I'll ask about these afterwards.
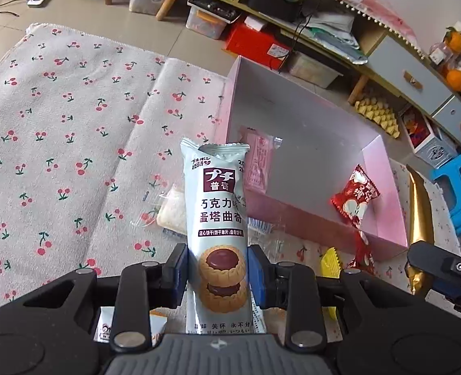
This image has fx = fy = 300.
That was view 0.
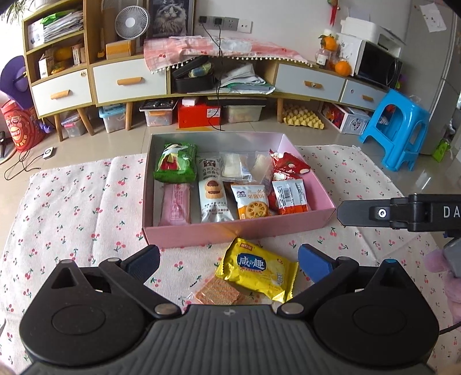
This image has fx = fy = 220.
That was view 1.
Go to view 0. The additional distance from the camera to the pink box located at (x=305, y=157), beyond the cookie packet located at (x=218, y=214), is 216 millimeters.
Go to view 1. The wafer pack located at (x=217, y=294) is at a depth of 195 millimeters.
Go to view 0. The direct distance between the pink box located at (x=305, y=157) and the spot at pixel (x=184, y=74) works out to 183 millimeters.
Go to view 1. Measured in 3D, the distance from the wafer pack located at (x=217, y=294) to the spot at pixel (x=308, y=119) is 1293 millimeters.
